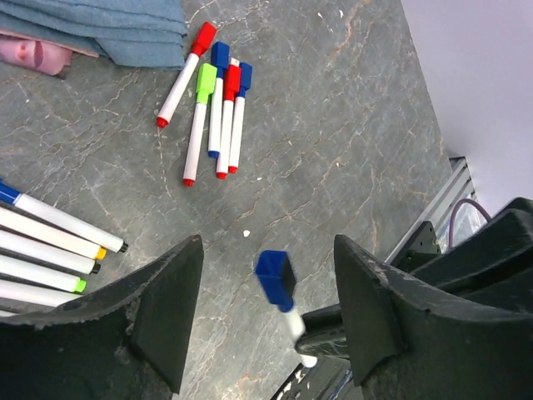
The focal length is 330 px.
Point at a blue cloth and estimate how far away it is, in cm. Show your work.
Pixel: (139, 33)
Edge pixels: (25, 34), (186, 34)
Size in the image = 186 − 25 = 161 px
Actual size ≈ 10.8 cm
Depth = focal length × actual size ÷ size in the image = 330 × 10.8 ÷ 161 = 22.1 cm
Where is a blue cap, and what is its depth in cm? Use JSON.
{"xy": [275, 272], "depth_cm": 13.2}
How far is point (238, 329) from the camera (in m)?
0.29
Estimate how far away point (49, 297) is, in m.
0.20
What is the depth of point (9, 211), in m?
0.19
